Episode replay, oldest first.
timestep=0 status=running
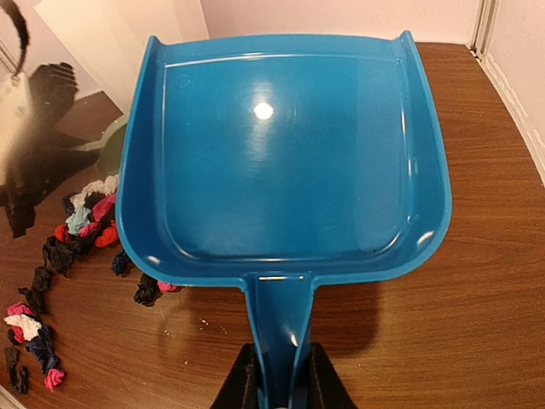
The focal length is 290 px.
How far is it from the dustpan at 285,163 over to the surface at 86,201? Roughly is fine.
Around 416 millimeters.

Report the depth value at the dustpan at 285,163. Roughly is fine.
110 millimeters, roughly.

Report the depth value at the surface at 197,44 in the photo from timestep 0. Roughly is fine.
The depth is 118 millimeters.

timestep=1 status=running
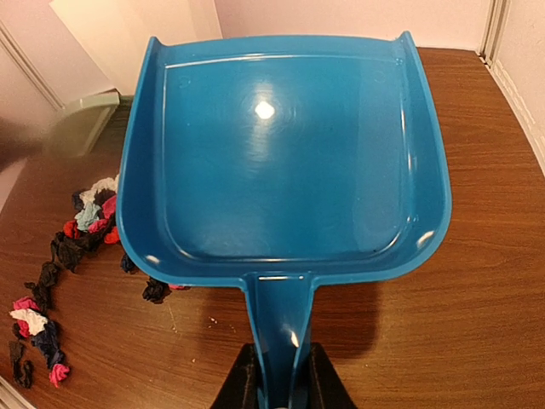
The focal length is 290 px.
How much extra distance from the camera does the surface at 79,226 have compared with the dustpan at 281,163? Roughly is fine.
261 millimeters more distance.

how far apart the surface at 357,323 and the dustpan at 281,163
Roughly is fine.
It's about 207 millimeters.

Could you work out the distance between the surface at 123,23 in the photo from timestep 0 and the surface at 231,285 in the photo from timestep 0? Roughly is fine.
roughly 317 millimeters

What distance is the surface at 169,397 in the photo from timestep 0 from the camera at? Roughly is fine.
Roughly 241 millimeters from the viewpoint.

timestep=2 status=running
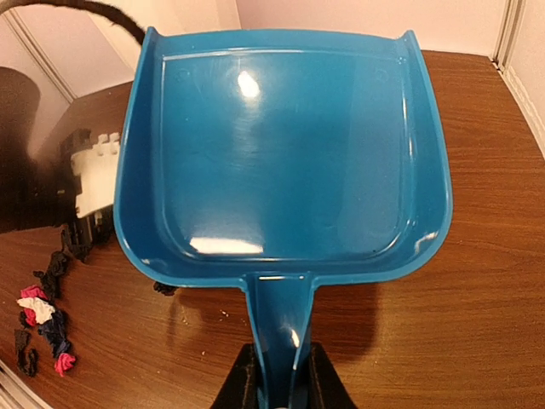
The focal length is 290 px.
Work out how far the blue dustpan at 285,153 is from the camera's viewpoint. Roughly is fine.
The depth is 111 millimeters.

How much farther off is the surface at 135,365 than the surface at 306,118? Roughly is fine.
The surface at 135,365 is 157 millimeters farther back.

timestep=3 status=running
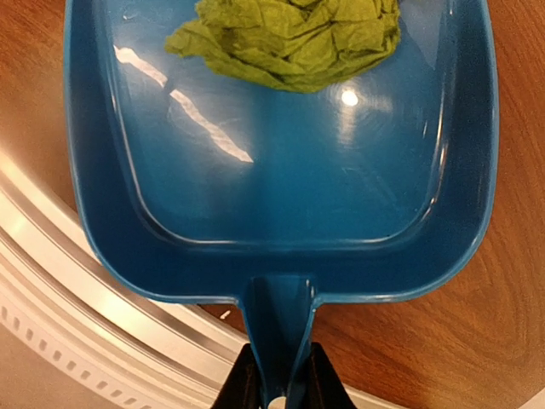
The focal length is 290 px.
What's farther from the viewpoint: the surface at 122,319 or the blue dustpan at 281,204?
The surface at 122,319 is further.

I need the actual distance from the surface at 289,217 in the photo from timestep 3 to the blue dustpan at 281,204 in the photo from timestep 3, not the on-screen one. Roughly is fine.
approx 5 millimeters

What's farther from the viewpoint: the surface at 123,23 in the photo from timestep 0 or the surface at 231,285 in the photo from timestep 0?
The surface at 123,23 in the photo from timestep 0 is the farther one.

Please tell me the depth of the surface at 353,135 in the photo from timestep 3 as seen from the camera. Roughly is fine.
Somewhere near 84 millimeters.

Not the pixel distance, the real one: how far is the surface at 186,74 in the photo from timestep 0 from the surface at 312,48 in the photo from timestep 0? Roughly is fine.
About 58 millimeters, straight-line.

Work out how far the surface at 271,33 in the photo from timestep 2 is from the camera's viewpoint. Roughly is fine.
Close to 116 millimeters.

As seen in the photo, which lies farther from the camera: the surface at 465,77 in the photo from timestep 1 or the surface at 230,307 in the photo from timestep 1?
The surface at 465,77 in the photo from timestep 1, I'd say.

